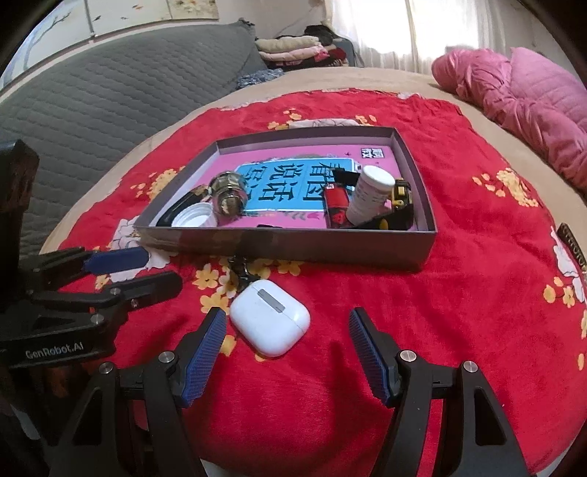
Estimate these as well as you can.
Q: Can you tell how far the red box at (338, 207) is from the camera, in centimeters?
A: 19.7
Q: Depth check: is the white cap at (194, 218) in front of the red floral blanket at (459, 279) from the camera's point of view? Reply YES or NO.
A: NO
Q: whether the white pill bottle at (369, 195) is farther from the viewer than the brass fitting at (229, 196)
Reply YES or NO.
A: NO
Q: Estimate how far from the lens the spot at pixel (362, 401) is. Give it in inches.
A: 4.1
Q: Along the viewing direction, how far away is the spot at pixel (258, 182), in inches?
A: 10.8
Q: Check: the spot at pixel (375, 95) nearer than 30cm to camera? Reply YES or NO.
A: NO
